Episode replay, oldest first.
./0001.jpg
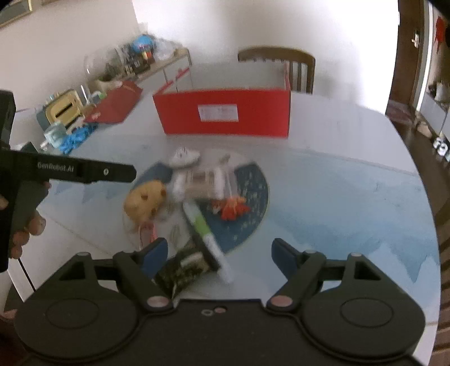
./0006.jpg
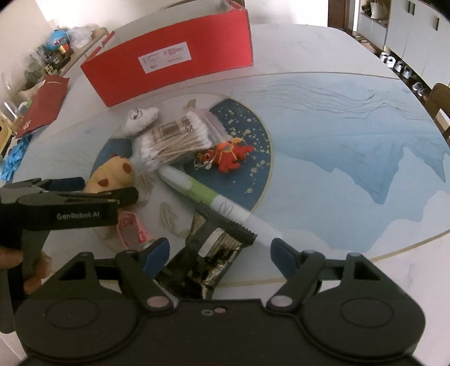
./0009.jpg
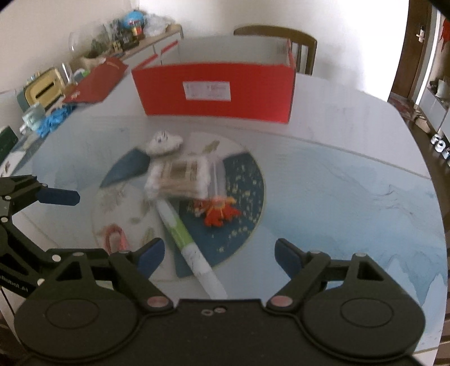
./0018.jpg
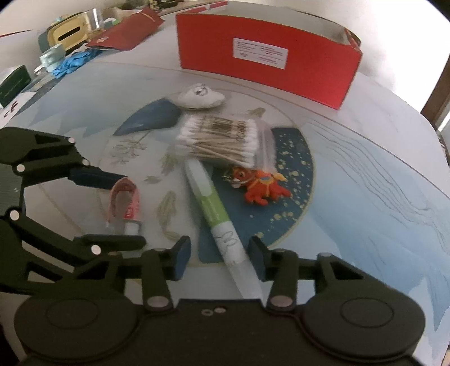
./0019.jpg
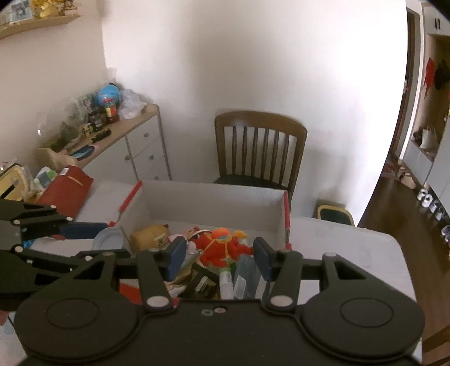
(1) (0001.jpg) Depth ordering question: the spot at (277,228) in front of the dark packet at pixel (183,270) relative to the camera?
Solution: nope
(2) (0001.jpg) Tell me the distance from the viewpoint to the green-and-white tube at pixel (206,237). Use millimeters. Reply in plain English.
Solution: It's roughly 259 mm from the lens.
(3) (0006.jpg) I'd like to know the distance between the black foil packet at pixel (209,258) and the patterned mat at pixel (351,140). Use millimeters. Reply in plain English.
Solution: About 204 mm apart.
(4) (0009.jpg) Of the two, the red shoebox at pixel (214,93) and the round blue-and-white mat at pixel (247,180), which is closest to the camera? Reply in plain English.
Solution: It's the round blue-and-white mat.
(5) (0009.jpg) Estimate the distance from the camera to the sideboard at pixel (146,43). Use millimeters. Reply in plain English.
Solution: Roughly 807 mm from the viewpoint.
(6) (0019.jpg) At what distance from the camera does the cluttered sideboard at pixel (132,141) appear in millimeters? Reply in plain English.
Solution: Estimated at 902 mm.
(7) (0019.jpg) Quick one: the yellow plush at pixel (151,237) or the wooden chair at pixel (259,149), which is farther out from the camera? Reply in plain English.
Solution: The wooden chair.
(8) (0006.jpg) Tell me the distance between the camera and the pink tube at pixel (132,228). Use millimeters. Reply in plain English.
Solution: 198 mm, roughly.
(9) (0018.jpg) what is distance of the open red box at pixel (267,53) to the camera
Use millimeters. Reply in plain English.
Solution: About 244 mm from the camera.
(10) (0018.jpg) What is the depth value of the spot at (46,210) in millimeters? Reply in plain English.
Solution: Close to 179 mm.
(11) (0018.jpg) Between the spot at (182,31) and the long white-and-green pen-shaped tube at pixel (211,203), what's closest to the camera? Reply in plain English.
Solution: The long white-and-green pen-shaped tube at pixel (211,203) is in front.
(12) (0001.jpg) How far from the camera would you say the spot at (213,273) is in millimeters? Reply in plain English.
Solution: Depth: 243 mm.
